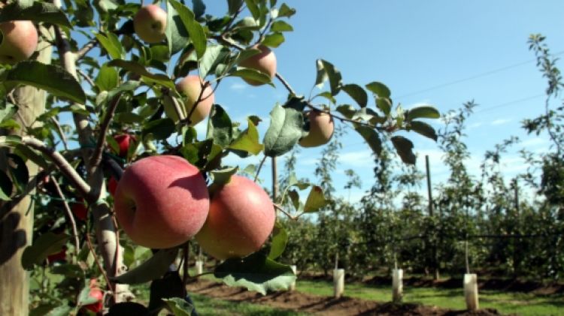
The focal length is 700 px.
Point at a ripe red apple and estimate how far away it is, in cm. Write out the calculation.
Location: (161, 201)
Opposite edges: (122, 227), (201, 174)
Span in pixels = √((201 − 122)² + (227 − 174)²) = 95 px
Real span ≈ 7.6 cm
Depth = focal length × real span / span in pixels = 700 × 7.6 / 95 = 56.0 cm
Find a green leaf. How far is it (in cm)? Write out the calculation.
Location: (256, 273)
Opposite edges: (215, 269), (295, 277)
Span in pixels = √((295 − 215)² + (277 − 269)²) = 80 px
Real span ≈ 6.9 cm
Depth = focal length × real span / span in pixels = 700 × 6.9 / 80 = 60.4 cm
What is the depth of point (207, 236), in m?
0.60
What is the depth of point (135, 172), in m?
0.57
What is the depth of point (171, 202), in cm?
56.5
